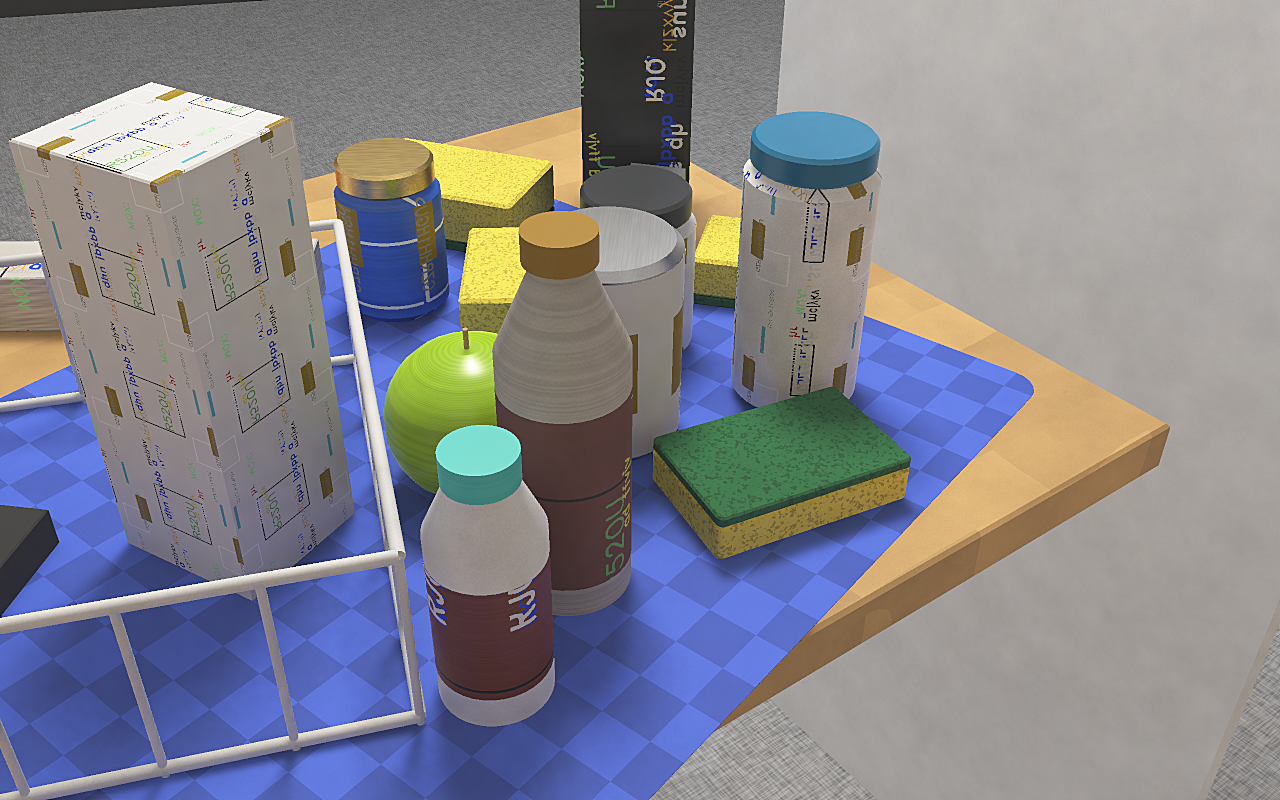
Does the camera see the box seen at x=194, y=324 from a shorter distance than the sponge seen at x=778, y=470? Yes
How far off is the bottle seen at x=488, y=581 from whoever took this picture? Answer in a sentence. In this image, the depth of the bottle seen at x=488, y=581 is roughly 44.9 cm.
what depth is pixel x=29, y=233 at
Answer in a sentence. Along the camera's viewing axis, pixel x=29, y=233 is 254.2 cm out.
Between the bottle seen at x=488, y=581 and the box seen at x=194, y=324, how far is it? Answer in a sentence. The Euclidean distance from the box seen at x=194, y=324 to the bottle seen at x=488, y=581 measures 14.7 cm.
What's the straight distance from pixel x=352, y=222 over to the sponge seen at x=778, y=470? Answer in a sentence. The actual distance between pixel x=352, y=222 and the sponge seen at x=778, y=470 is close to 28.6 cm.
what depth is pixel x=361, y=588 at
Answer in a sentence. The scene depth at pixel x=361, y=588 is 55.5 cm.
How far off is pixel x=352, y=222 from whoever took this picture? Answer in a sentence. Pixel x=352, y=222 lies at roughly 70.1 cm from the camera.
Tell me if pixel x=68, y=39 is farther away than pixel x=1001, y=779. Yes
